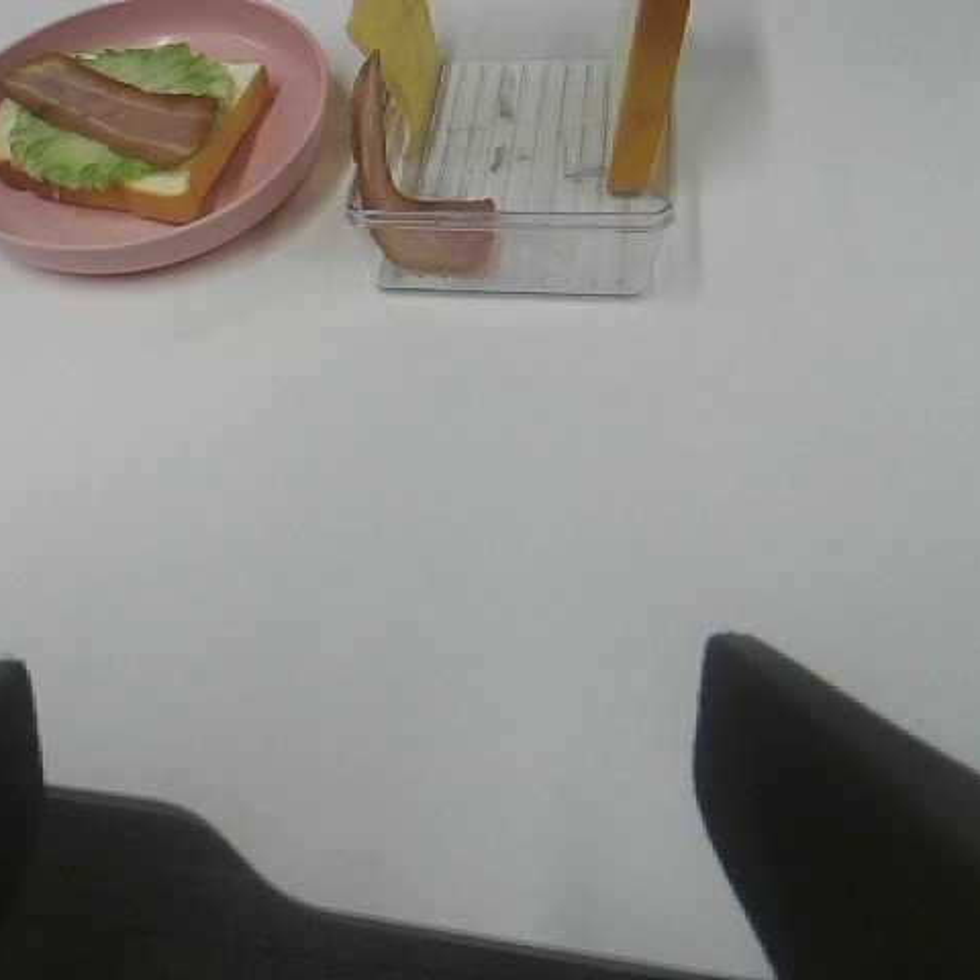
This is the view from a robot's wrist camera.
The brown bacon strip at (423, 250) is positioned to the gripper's right.
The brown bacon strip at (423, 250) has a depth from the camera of 43.6 cm.
